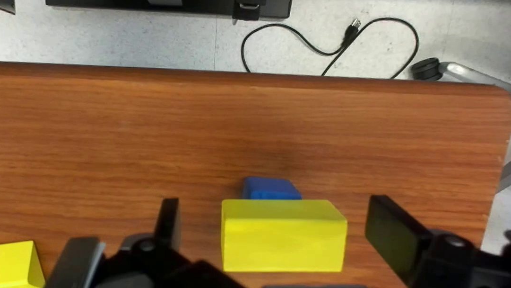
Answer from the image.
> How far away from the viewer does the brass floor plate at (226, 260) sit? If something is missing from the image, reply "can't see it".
can't see it
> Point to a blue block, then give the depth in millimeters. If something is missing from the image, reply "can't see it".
(271, 188), 204 millimeters
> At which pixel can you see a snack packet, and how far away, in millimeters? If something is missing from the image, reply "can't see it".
can't see it
